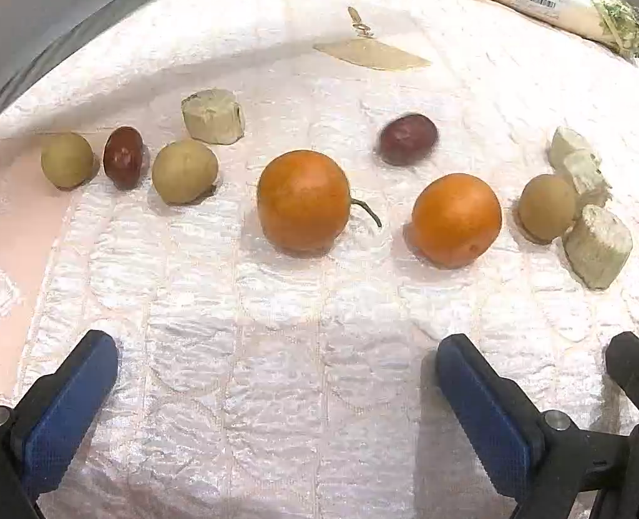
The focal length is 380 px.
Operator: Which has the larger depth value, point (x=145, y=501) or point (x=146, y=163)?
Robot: Point (x=146, y=163).
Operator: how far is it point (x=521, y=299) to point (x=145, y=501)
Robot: 142 millimetres.
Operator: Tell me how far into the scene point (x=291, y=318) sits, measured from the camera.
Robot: 121 millimetres.
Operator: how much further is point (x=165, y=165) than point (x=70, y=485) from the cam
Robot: 45 millimetres.
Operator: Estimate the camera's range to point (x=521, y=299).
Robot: 131 millimetres.
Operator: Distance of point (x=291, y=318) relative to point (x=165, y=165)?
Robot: 70 millimetres.
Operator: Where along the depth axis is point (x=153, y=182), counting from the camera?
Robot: 132 millimetres.
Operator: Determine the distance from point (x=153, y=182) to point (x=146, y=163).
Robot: 27 millimetres.
